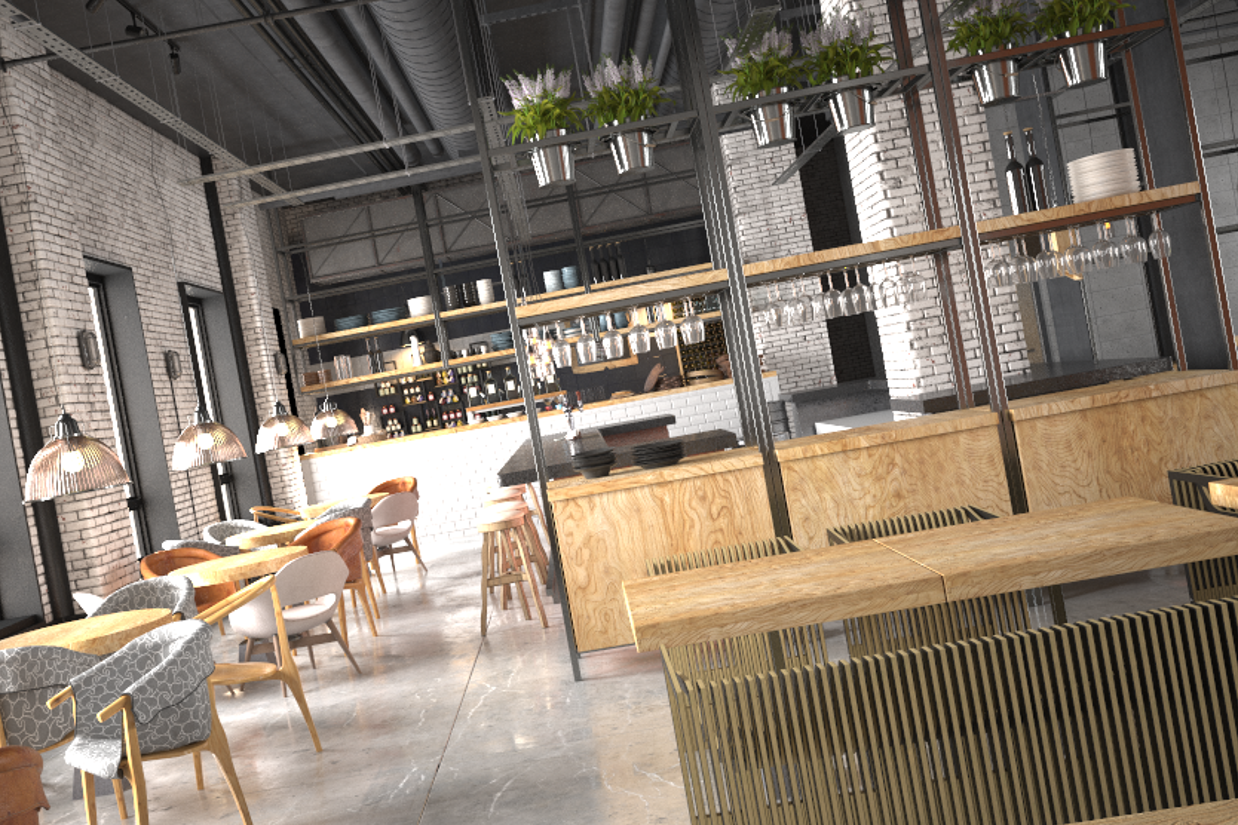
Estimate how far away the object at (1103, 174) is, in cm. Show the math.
Edge pixels: (1068, 171), (1137, 175)
Actual size ≈ 37.8 cm
Size in the image = √((1137 - 1068)² + (175 - 171)²) = 69 px
Focal length ≈ 1320 px
Depth = focal length · actual size / size in the image = 1320 · 37.8 / 69 = 723.1 cm
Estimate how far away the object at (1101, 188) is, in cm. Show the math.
Edge pixels: (1072, 190), (1139, 187)
Actual size ≈ 36.7 cm
Size in the image = √((1139 - 1072)² + (190 - 187)²) = 67 px
Depth = focal length · actual size / size in the image = 1320 · 36.7 / 67 = 723.0 cm
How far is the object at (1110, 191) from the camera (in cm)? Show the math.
Edge pixels: (1072, 193), (1139, 189)
Actual size ≈ 36.4 cm
Size in the image = √((1139 - 1072)² + (193 - 189)²) = 67 px
Depth = focal length · actual size / size in the image = 1320 · 36.4 / 67 = 717.1 cm
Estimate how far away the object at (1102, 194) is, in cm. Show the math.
Edge pixels: (1073, 197), (1137, 185)
Actual size ≈ 35.6 cm
Size in the image = √((1137 - 1073)² + (197 - 185)²) = 65 px
Depth = focal length · actual size / size in the image = 1320 · 35.6 / 65 = 723.0 cm
